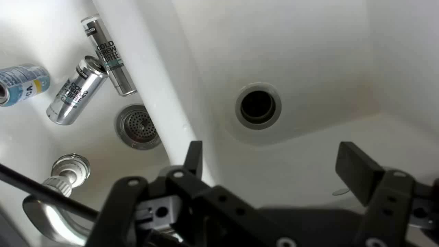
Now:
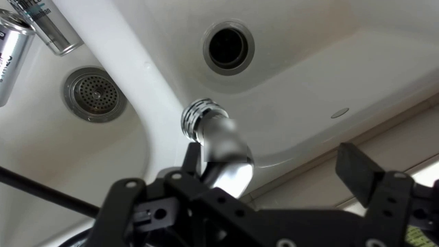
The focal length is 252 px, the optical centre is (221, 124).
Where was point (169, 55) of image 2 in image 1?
[206, 105]
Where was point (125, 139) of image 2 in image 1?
[155, 167]
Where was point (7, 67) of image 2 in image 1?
[82, 98]
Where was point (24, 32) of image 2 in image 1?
[101, 76]
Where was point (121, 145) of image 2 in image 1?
[150, 172]
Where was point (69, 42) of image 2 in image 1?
[131, 88]
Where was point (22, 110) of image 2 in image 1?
[82, 128]
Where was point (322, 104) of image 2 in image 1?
[328, 178]
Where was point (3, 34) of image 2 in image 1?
[87, 76]
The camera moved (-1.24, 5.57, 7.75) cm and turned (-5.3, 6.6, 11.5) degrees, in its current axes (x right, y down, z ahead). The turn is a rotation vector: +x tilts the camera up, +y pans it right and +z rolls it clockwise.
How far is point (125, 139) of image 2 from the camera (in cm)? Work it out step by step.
Match in image 1: (155, 167)
Lens distortion: small
Without the rotation = (155, 167) rotated by (5.3, -6.6, -11.5) degrees = (132, 160)
Disparity in y = 160 - 139 = 21 px
Pixels from centre = 160 - 124 = 36 px
Depth = (focal length * move down - pixels from centre * move ahead) / disparity = (252 * 5.57 - 36 * 7.75) / 21 = (1403.64 - 279) / 21 = 1124.64 / 21 = 53.6 cm
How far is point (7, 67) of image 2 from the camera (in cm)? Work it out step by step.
Match in image 1: (82, 98)
Lens distortion: small
Without the rotation = (82, 98) rotated by (5.3, -6.6, -11.5) degrees = (35, 105)
Disparity in y = 105 - 67 = 38 px
Pixels from centre = 105 - 124 = -19 px
Depth = (focal length * move down - pixels from centre * move ahead) / disparity = (252 * 5.57 - (-19) * 7.75) / 38 = (1403.64 - (-147.25)) / 38 = 1550.89 / 38 = 40.8 cm
